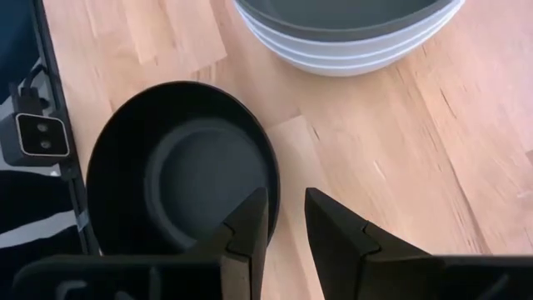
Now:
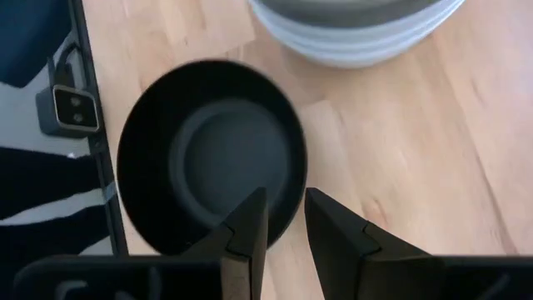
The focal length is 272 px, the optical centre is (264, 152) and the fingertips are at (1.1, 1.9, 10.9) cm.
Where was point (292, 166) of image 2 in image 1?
[268, 182]
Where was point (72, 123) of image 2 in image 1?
[38, 152]
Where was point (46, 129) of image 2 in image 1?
[10, 159]
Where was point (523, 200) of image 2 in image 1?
[498, 208]
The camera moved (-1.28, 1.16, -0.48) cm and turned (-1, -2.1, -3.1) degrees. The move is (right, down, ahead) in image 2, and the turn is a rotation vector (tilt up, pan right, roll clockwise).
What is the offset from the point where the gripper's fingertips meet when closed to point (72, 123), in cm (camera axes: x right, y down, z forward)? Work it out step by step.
Match in image 1: (38, 152)
Lens distortion: small, but the point shifts too little to triangulate reliably
Depth by eye ≈ 26.7 cm
Right of the camera ≈ -19.1 cm
Down from the camera ≈ -2.8 cm
Offset = (right, down, depth) − fingertips = (-19.1, -2.8, 26.7) − (1.1, 1.9, 10.9) = (-20.2, -4.7, 15.8) cm
Would closing now pinch that exact spot? no
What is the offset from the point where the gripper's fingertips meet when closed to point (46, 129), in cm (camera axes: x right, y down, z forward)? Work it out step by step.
Match in image 1: (10, 159)
Lens distortion: small
With the camera's turn undone = (10, 159) rotated by (1, 2.1, 3.1) degrees = (28, 141)
Disparity in x = 28 − 46 = -18 px
Pixels from centre = 28 − 264 = -236 px
Depth = (focal length × move right − pixels from centre × move ahead) / disparity = (272 × (-1.28) − (-236) × (-0.48)) / (-18) = (-348.16 − 113.28) / (-18) = -461.44 / (-18) = 25.6 cm
Right of the camera ≈ -20.9 cm
Down from the camera ≈ -2.2 cm
Offset = (right, down, depth) − fingertips = (-20.9, -2.2, 25.6) − (1.1, 1.9, 10.9) = (-22.0, -4.1, 14.7) cm
Would closing now pinch that exact spot? no
